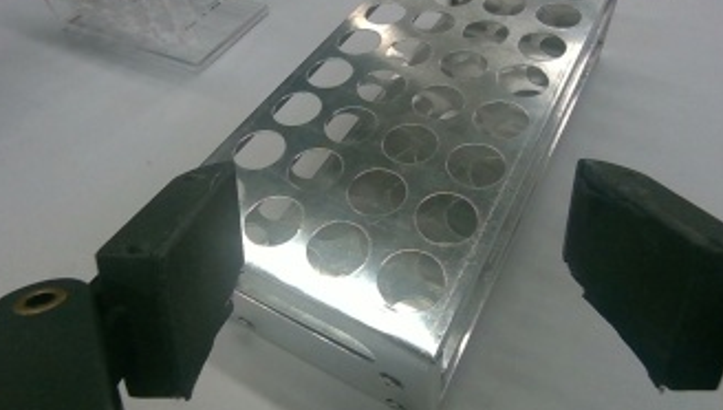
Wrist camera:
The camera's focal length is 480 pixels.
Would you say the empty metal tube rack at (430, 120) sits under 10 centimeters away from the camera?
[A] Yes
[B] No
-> B
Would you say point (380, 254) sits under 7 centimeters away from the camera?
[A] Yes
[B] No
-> B
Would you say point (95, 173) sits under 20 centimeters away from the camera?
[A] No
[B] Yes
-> A
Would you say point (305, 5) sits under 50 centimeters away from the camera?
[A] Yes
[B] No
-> A
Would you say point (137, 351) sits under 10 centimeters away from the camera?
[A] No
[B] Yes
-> B
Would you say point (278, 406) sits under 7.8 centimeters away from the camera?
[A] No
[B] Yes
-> A
